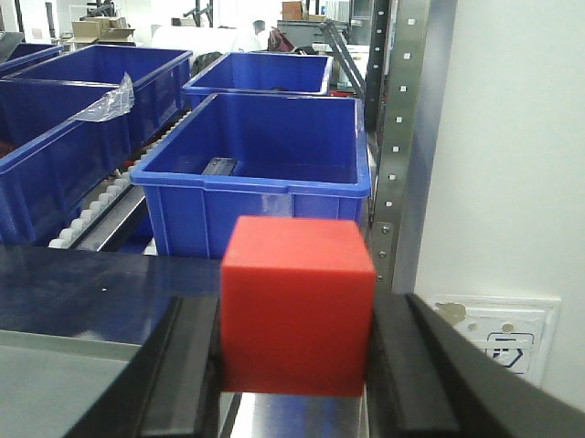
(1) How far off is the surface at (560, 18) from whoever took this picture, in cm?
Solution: 70.5cm
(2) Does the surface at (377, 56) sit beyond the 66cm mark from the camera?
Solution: Yes
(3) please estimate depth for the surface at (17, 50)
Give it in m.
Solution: 1.413m
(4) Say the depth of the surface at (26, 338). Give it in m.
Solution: 0.484m
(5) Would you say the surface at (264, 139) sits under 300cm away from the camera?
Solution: Yes
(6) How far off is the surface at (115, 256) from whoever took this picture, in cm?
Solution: 68.4cm
